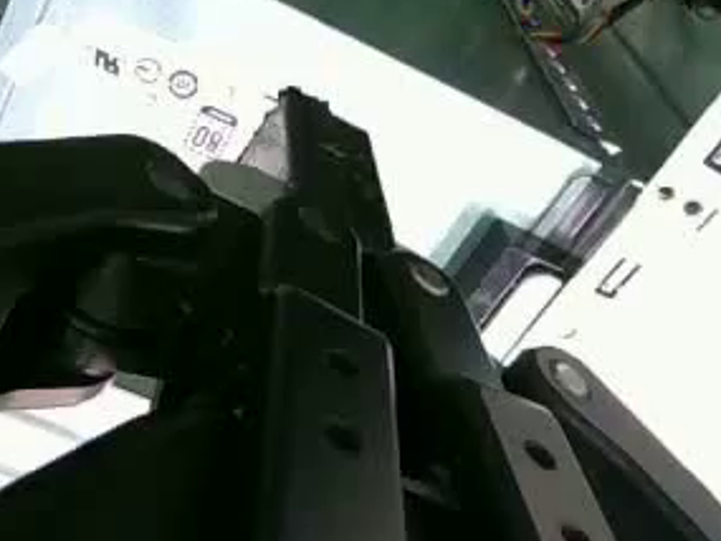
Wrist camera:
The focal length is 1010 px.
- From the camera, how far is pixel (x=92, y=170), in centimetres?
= 11.1
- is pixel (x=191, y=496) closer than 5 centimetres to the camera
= no
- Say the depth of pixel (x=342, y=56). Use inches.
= 8.4
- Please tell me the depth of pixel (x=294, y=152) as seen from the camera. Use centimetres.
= 14.6
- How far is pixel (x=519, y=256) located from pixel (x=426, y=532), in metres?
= 0.147
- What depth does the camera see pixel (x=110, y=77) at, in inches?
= 8.4
